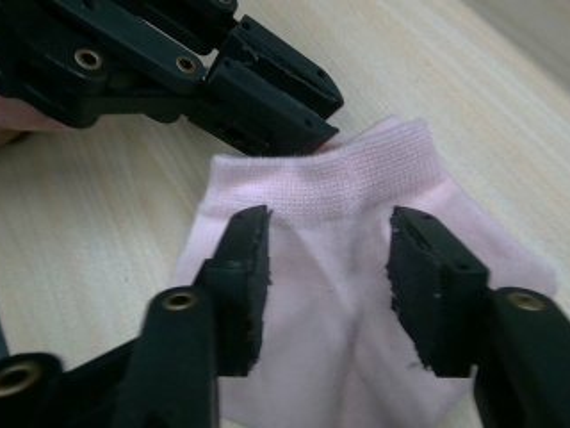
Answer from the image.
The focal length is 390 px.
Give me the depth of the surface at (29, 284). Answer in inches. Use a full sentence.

From where the picture was taken, the surface at (29, 284) is about 5.5 in away.

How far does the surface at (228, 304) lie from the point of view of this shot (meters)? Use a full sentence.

The camera sees the surface at (228, 304) at a depth of 0.070 m.

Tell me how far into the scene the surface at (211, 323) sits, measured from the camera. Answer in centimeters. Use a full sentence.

The distance between the lens and the surface at (211, 323) is 6.3 cm.

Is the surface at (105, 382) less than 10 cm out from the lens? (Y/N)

Y

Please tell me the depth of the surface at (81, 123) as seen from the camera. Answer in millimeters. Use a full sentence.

The range from the camera to the surface at (81, 123) is 103 mm.

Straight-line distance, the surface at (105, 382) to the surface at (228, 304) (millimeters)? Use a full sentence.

The surface at (228, 304) lies at a distance from the surface at (105, 382) of about 23 mm.

